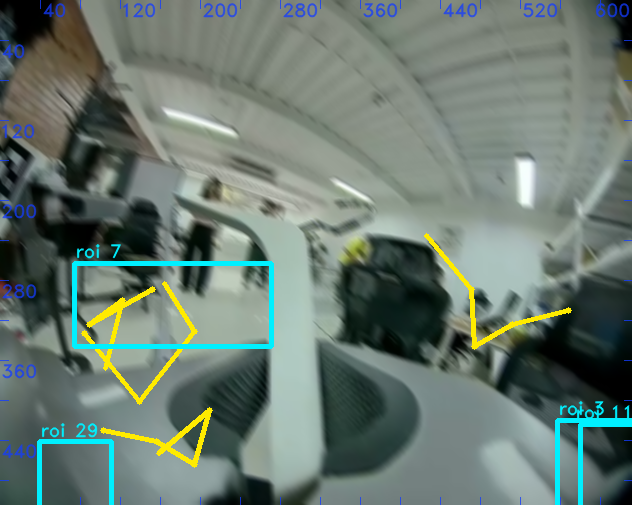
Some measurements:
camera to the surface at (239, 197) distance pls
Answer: Its depth is about 4.82 meters.
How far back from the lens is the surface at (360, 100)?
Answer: The depth is 1.65 meters.
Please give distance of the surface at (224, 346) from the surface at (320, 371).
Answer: Straight line: 1.69 meters.
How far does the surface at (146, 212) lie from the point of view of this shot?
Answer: Roughly 1.42 meters from the viewpoint.
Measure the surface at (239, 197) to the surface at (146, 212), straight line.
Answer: About 3.63 meters.
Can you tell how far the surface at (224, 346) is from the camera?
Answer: The camera is 1.34 meters from the surface at (224, 346).
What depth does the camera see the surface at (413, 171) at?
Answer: Around 2.82 meters.
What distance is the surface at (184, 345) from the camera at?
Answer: It's roughly 1.14 meters from the lens.
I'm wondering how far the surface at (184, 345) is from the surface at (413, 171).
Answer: Around 3.99 meters, point to point.
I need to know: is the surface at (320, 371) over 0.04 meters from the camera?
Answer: Yes
